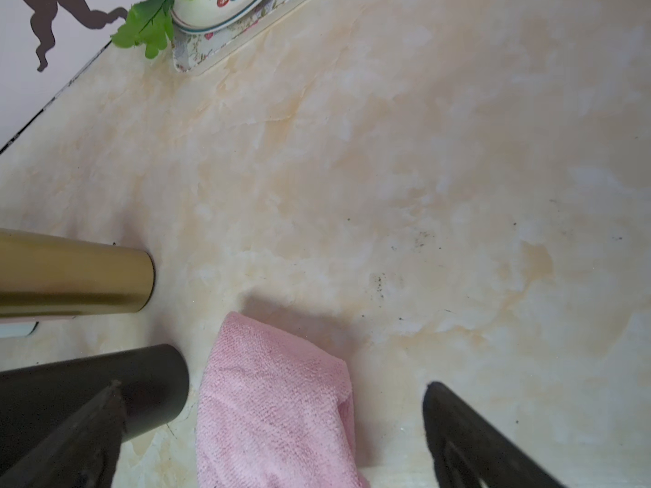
**Pixel (123, 102) is how far from the camera in millimetres?**
Approximately 372mm.

**The folded pink terry cloth at (273, 417) is how far from the camera in millimetres?**
Approximately 199mm.

**Pixel (348, 137) is how far from the camera in millimetres?**
Approximately 257mm.

**Pixel (387, 291) is how far from the camera in millimetres?**
Approximately 231mm.

**Pixel (186, 386) is how far from the camera in millimetres?**
Approximately 273mm.

**Pixel (141, 68) is how far from the camera in millimetres?**
Approximately 368mm.

